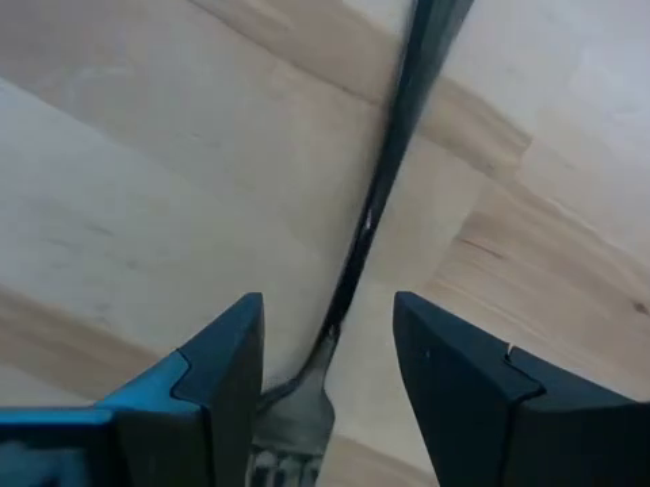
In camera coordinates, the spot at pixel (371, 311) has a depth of 14.0 cm.
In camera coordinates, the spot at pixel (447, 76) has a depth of 13.0 cm.
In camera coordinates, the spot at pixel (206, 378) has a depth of 6.4 cm.
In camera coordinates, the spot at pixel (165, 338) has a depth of 12.7 cm.
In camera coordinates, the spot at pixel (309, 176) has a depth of 12.7 cm.
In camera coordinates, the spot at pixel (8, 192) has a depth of 10.9 cm.
